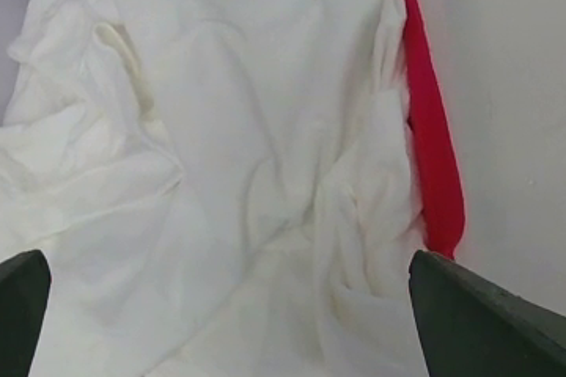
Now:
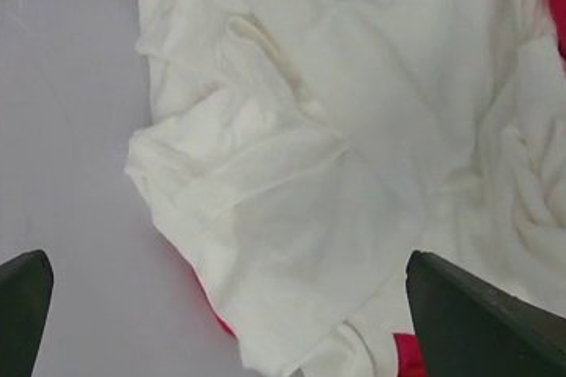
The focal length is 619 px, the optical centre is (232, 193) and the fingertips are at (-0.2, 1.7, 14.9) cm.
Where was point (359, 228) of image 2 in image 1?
[173, 273]
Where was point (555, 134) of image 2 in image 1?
[386, 196]
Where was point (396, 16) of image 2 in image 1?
[259, 49]
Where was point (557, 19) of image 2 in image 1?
[410, 85]
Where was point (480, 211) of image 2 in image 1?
[302, 277]
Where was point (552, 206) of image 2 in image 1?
[369, 271]
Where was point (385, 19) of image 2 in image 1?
[248, 50]
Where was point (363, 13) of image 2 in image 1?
[228, 39]
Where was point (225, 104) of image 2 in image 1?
[77, 120]
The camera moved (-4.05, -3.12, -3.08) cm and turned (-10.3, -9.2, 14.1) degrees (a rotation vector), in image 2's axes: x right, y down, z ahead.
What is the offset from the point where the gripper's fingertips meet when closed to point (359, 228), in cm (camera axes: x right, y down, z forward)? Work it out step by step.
In image 1: (173, 273)
Lens distortion: small
With the camera's turn undone = (173, 273) rotated by (10.3, 9.2, -14.1) degrees = (279, 162)
Shift in x = 279 - 359 = -80 px
Pixels from centre = 279 - 232 = 47 px
Depth = (focal length * move right - pixels from centre * move ahead) / shift = (619 * (-4.05) - 47 * (-3.08)) / (-80) = (-2506.95 - (-144.76)) / (-80) = -2362.19 / (-80) = 29.5 cm
Right of the camera = (x - centre x) * depth / focal length = (359 - 232) * 29.5 / 619 = 6.1 cm
Down from the camera = (y - centre y) * depth / focal length = (228 - 193) * 29.5 / 619 = 1.7 cm
From the fingertips = (right, down, depth) - fingertips = (6.1, 1.7, 29.5) - (-0.2, 1.7, 14.9) = (6.3, 0.0, 14.6) cm
Would closing now pinch that exact spot? no
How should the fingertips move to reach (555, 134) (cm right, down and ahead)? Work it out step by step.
In image 1: (386, 196)
Lens distortion: small
With the camera's turn undone = (386, 196) rotated by (10.3, 9.2, -14.1) degrees = (482, 28)
Shift in y = 28 - 134 = -106 px
Pixels from centre = 28 - 193 = -165 px
Depth = (focal length * move down - pixels from centre * move ahead) / shift = (619 * (-3.12) - (-165) * (-3.08)) / (-106) = (-1931.28 - 508.2) / (-106) = -2439.48 / (-106) = 23.0 cm
Right of the camera = (x - centre x) * depth / focal length = (555 - 232) * 23.0 / 619 = 12.0 cm
Down from the camera = (y - centre y) * depth / focal length = (134 - 193) * 23.0 / 619 = -2.2 cm
From the fingertips = (right, down, depth) - fingertips = (12.0, -2.2, 23.0) - (-0.2, 1.7, 14.9) = (12.2, -3.9, 8.1) cm
Would closing now pinch that exact spot? no
